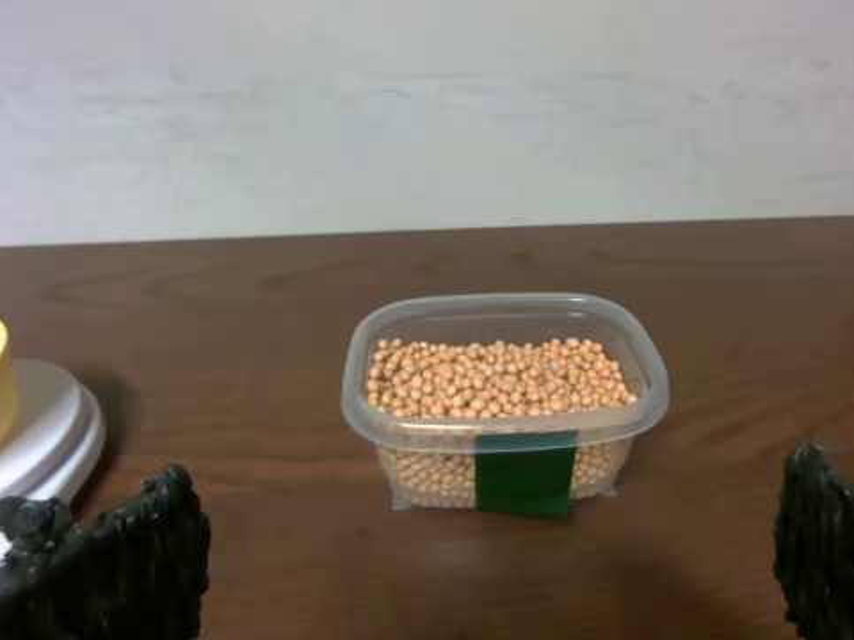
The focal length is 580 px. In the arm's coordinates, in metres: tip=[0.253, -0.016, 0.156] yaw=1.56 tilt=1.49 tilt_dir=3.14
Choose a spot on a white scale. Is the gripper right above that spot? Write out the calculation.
White scale: at (38, 468)
Spot straight below the gripper: below the picture
Gap right in the picture ≈ -0.219 m
Gap up in the picture ≈ 0.142 m
Picture right, in the arm's axes = (cos(yaw), sin(yaw)) = (cos(1.56), sin(1.56)) = (0.011, 1.000)
Picture up, in the arm's axes = (-sin(yaw), cos(yaw)) = (-1.000, 0.011)
Move = gap right · picture right + gap up · picture up = -0.219 · (0.011, 1.000) + 0.142 · (-1.000, 0.011) = (-0.144, -0.217) m
Target = tip + move = (0.253, -0.016) + (-0.144, -0.217) = (0.109, -0.233) m
Distance to move = √((-0.144)² + (-0.217)²) = 0.260 m
Lined up (within 0.02 m)? 0.260 ≥ 0.02, so no
